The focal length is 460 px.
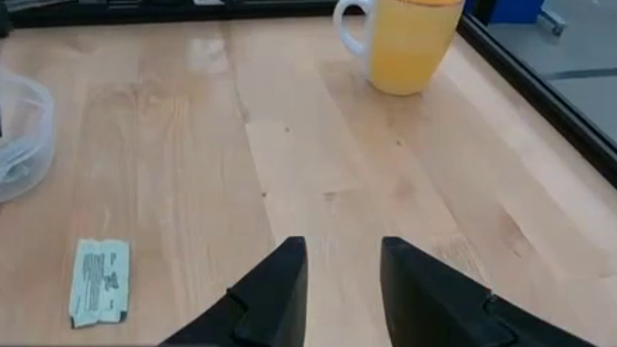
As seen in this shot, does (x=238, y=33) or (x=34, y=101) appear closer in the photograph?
(x=34, y=101)

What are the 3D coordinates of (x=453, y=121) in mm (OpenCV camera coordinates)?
(139, -50, 440)

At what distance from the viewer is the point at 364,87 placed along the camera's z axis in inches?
18.40

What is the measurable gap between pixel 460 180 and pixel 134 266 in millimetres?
260

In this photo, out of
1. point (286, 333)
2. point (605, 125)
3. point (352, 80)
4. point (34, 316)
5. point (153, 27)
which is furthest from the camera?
point (605, 125)

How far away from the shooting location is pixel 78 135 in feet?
1.233

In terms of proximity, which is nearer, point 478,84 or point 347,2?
point 347,2

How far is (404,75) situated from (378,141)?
7.9cm

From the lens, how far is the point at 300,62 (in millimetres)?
494

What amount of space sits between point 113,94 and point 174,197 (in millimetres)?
150

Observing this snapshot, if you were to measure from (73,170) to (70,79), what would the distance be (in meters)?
0.134

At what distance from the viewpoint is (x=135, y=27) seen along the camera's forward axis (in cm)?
51.9

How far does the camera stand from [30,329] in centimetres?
25.3

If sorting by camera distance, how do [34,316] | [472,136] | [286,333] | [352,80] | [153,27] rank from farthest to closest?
[153,27] → [352,80] → [472,136] → [34,316] → [286,333]

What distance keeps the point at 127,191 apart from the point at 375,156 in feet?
0.665

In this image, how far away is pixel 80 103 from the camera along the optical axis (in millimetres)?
408

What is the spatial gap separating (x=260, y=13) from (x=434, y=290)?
53.4 centimetres

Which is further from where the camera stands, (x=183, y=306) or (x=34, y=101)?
(x=34, y=101)

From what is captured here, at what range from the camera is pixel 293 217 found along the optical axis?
333 millimetres

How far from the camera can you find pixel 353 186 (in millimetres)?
363

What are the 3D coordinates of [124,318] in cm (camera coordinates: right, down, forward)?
(-10.9, 8.6, 26.4)

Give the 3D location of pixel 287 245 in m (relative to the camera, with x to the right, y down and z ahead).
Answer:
(-0.005, 0.016, 0.100)

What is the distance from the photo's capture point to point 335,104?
1.450 ft
